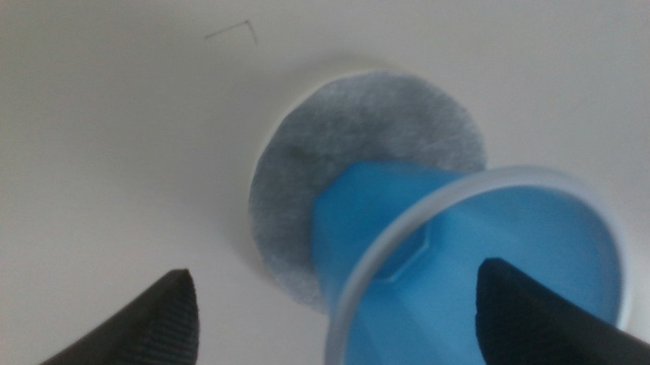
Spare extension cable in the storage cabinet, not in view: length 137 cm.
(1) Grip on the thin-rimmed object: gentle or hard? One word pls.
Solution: Gentle
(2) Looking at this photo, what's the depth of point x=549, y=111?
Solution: Roughly 19.4 centimetres from the viewpoint.
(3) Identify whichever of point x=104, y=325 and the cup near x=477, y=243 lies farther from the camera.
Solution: The cup near x=477, y=243 is the more distant one.
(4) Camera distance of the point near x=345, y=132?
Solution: Around 17.7 centimetres.
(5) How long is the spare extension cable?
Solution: The spare extension cable is 137 cm long.
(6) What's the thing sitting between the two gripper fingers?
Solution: It's a blue cup-like object with a pale rim.
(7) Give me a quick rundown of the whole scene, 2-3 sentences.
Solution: A blue cup-like object with a pale rim is close to the camera, overlapping a round grey disc. Two dark gripper fingers come in from the bottom corners. The background is a plain pale surface with a small dark angled mark near the top left.
